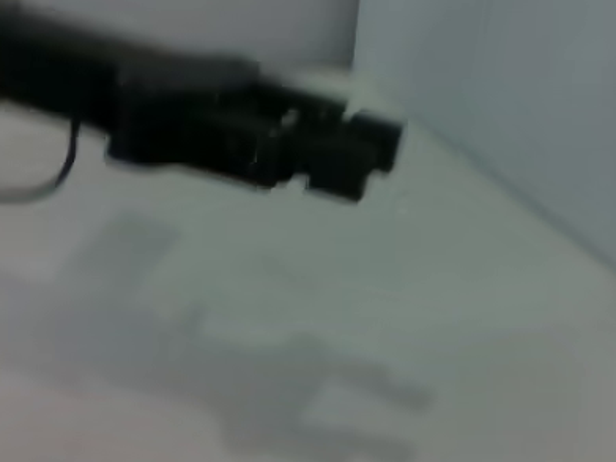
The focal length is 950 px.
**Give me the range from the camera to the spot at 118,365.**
Approx. 0.492 meters.

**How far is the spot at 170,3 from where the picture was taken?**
Approx. 0.783 meters.

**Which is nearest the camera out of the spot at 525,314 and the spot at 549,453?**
The spot at 549,453.

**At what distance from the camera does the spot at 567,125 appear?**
Approx. 0.600 meters.

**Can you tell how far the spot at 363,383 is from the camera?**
Approx. 0.483 meters.

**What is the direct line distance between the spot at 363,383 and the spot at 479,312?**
Approx. 0.103 meters.

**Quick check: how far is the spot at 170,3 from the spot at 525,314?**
Approx. 0.404 meters.

